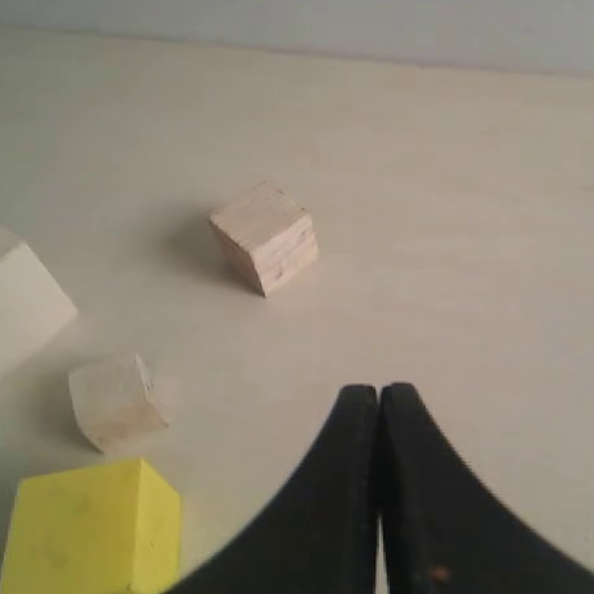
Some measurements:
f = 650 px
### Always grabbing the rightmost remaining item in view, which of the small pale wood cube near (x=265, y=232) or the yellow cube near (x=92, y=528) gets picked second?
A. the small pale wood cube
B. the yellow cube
B

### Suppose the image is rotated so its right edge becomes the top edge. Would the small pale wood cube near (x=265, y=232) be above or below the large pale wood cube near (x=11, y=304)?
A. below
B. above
B

